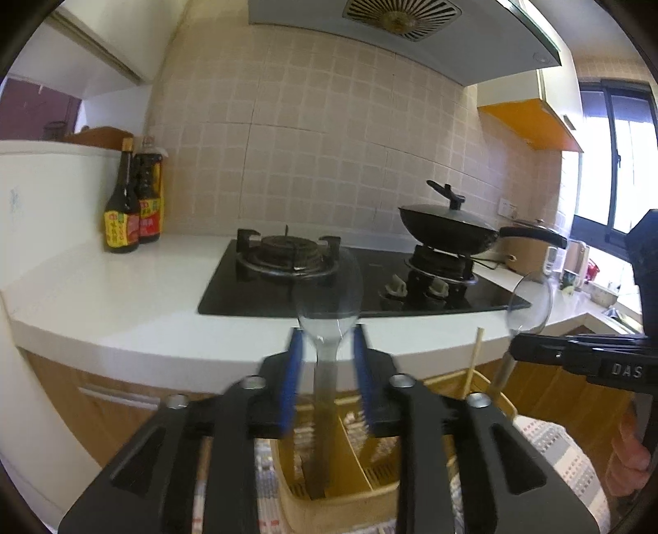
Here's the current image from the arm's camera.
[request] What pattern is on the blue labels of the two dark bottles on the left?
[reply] The labels on those bottles aren't blue; they are mainly yellow and red.
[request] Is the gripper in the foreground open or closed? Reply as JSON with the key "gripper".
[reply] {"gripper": "open"}
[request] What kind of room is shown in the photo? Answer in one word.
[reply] Kitchen
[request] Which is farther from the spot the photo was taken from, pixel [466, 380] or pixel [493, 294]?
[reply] pixel [493, 294]
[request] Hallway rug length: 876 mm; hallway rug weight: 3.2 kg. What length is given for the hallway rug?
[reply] 876 mm
